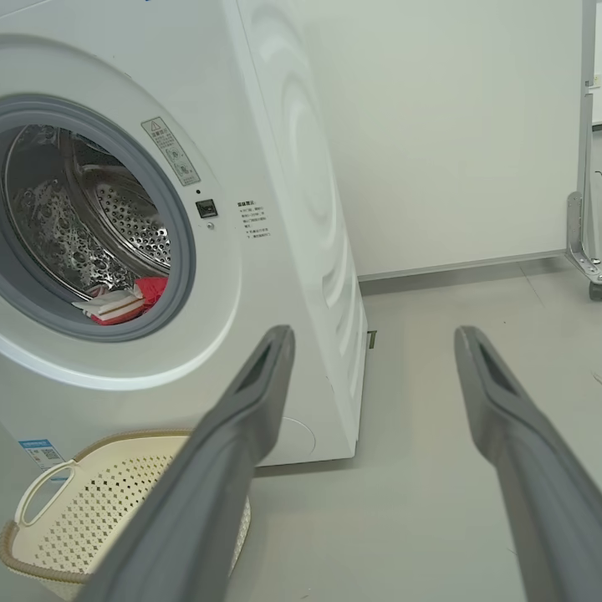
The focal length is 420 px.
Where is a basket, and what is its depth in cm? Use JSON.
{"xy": [55, 544], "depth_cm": 55.1}
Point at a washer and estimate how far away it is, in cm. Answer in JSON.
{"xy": [160, 122], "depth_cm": 43.7}
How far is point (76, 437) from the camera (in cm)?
66.8
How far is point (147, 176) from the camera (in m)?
0.460
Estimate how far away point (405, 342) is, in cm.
97.9
